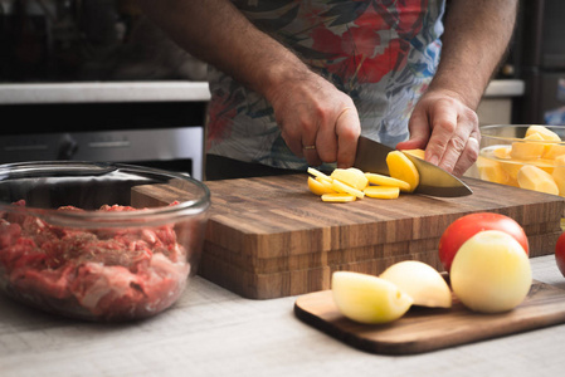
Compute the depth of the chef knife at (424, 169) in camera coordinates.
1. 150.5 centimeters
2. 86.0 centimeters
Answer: 1
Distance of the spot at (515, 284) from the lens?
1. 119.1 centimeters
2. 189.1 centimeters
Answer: 1
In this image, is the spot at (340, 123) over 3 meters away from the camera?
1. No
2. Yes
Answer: 1
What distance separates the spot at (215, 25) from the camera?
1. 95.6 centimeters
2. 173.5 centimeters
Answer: 2
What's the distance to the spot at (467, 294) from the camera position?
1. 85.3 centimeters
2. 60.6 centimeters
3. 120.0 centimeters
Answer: 3
